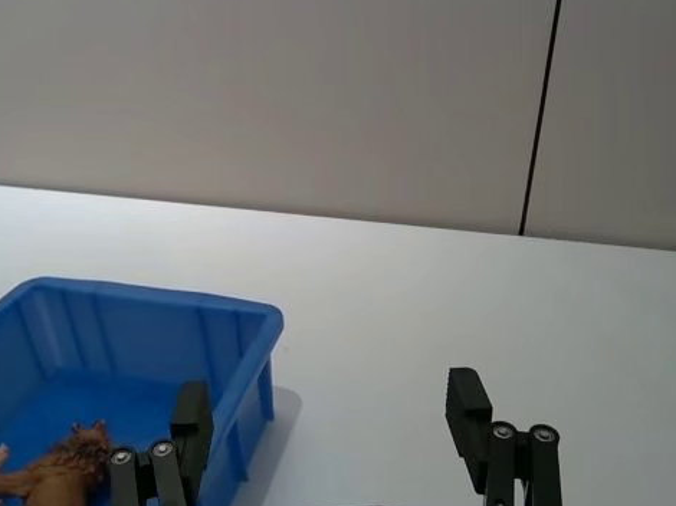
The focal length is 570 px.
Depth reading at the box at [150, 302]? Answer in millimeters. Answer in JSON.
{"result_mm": 341}
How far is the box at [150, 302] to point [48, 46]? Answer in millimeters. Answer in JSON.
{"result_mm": 387}
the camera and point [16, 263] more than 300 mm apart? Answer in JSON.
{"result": true}
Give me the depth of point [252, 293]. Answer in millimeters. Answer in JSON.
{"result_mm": 479}
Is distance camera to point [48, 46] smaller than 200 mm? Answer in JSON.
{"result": false}
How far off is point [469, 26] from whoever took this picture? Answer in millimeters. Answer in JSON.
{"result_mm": 484}
